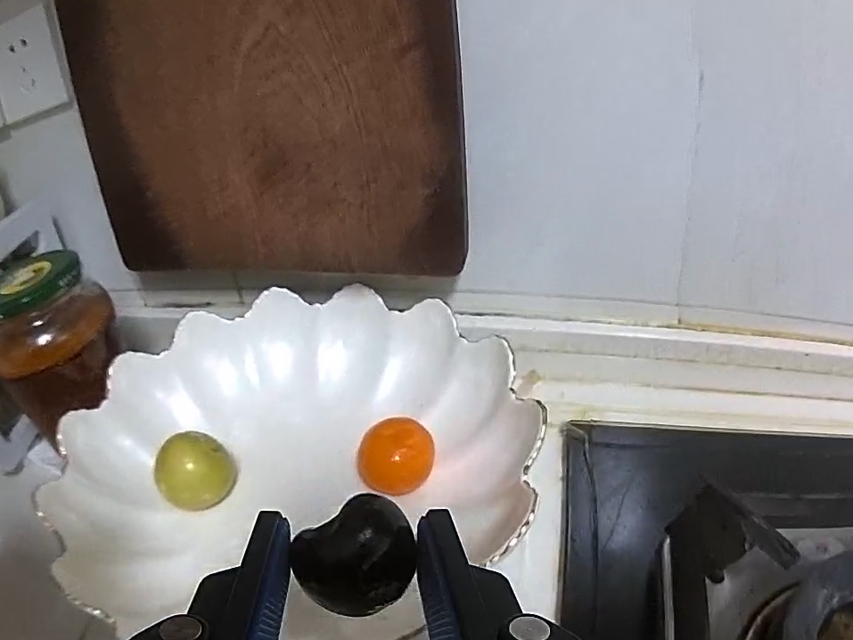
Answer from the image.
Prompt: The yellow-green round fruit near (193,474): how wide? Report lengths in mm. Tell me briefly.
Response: Roughly 48 millimetres.

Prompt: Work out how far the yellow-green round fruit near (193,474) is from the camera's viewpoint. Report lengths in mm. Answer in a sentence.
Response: Its depth is about 300 millimetres.

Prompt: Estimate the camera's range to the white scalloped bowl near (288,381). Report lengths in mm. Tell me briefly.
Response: 392 millimetres or so.

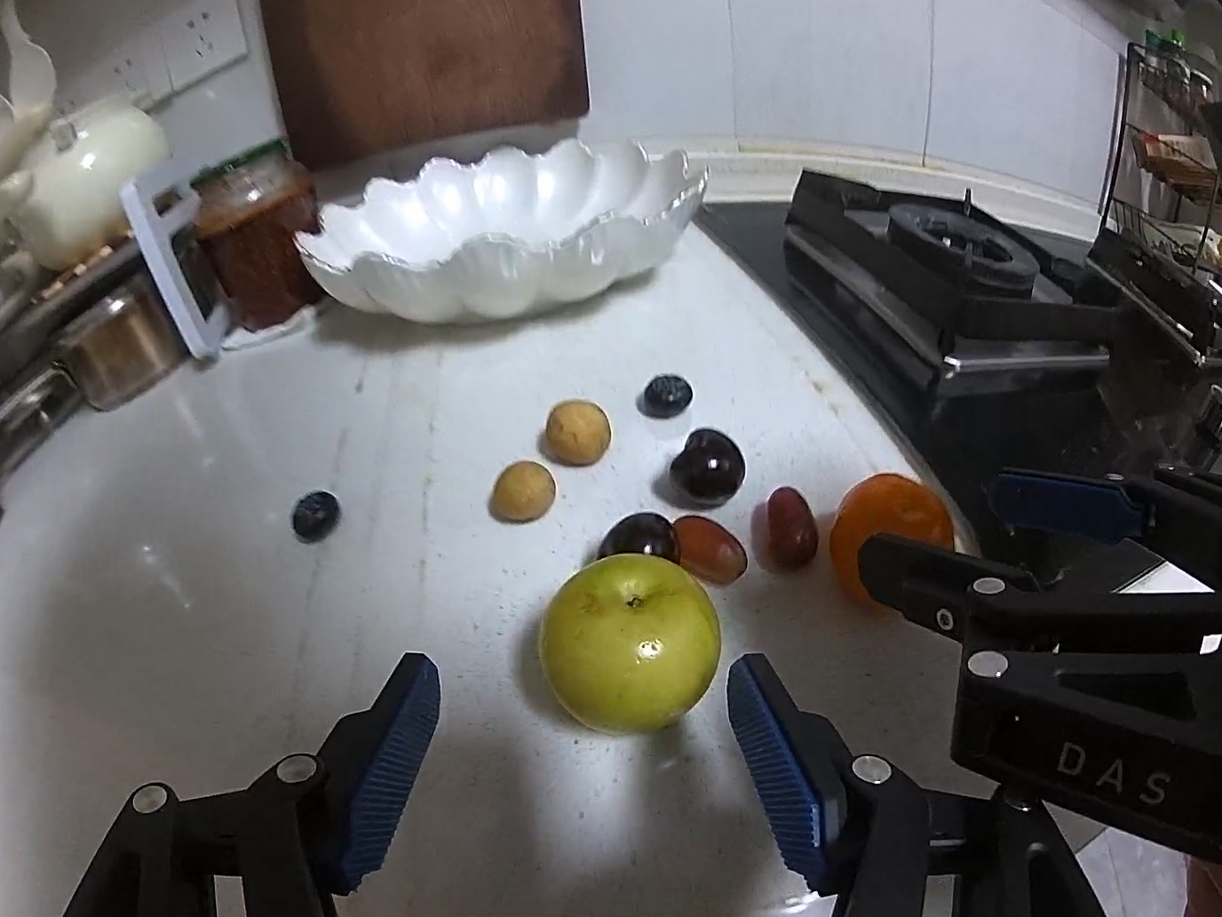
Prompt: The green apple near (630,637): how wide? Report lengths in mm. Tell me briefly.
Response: Roughly 45 millimetres.

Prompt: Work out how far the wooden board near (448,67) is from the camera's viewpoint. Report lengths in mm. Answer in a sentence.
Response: Its depth is about 326 millimetres.

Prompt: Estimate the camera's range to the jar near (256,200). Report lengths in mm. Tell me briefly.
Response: 284 millimetres or so.

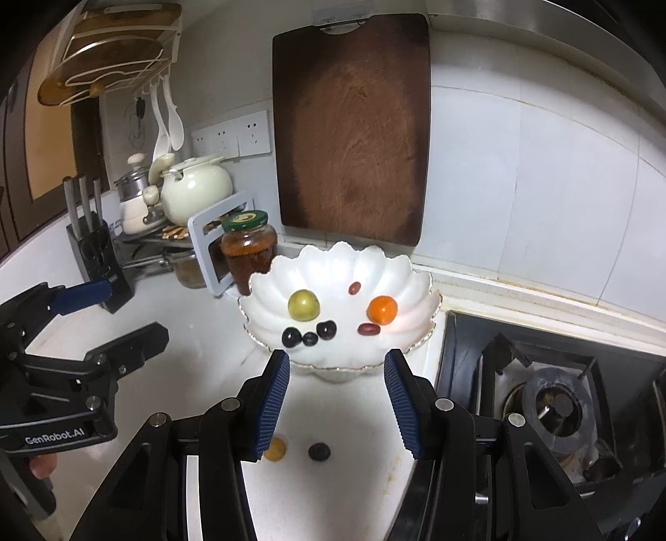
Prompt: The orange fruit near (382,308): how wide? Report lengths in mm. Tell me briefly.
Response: Roughly 43 millimetres.

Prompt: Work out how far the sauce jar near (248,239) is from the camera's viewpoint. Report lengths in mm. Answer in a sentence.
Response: Its depth is about 394 millimetres.

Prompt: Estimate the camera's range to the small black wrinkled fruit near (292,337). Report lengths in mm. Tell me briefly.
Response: 337 millimetres or so.

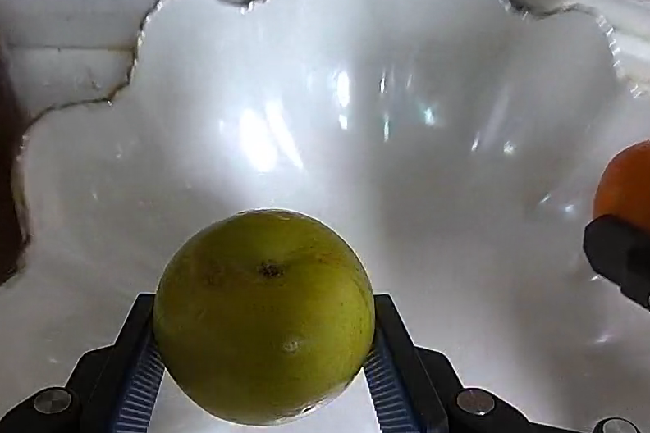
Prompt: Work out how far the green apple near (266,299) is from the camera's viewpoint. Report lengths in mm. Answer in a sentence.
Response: Its depth is about 88 millimetres.

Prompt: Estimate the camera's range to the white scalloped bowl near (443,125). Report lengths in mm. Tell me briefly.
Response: 208 millimetres or so.

